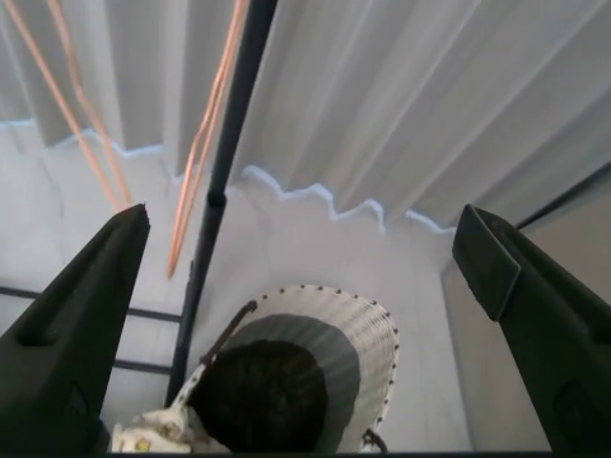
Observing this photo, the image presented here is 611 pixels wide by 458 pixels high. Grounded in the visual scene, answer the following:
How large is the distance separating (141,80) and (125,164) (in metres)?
0.317

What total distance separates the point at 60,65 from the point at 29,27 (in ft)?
0.416

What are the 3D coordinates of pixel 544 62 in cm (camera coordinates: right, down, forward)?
(53.2, -37.2, 96.4)

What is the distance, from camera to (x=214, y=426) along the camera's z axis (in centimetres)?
102.8

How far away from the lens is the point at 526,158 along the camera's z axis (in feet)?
4.182

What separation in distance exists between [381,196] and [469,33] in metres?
0.636

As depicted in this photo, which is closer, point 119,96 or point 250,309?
point 250,309

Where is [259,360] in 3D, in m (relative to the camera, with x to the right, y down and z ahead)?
(-0.123, 0.345, 1.078)

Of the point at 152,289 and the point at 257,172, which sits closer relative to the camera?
the point at 152,289

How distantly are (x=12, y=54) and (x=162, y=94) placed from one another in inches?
15.10

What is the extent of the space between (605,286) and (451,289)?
1.633ft

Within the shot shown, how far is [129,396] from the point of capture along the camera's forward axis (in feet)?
3.299

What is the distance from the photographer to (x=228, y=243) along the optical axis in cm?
130.7

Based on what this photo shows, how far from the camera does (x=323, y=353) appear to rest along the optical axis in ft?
3.354

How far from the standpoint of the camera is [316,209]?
1.478 meters

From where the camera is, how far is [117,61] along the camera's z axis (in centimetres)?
102.8

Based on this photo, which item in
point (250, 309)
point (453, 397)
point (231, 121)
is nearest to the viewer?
point (231, 121)

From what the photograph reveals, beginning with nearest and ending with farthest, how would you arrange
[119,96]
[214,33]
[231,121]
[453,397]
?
1. [231,121]
2. [214,33]
3. [119,96]
4. [453,397]

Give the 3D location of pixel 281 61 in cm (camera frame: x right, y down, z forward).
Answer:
(-5.9, -41.1, 101.1)

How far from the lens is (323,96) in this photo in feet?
3.605

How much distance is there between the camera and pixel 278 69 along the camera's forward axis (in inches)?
40.54

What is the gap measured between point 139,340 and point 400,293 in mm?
839
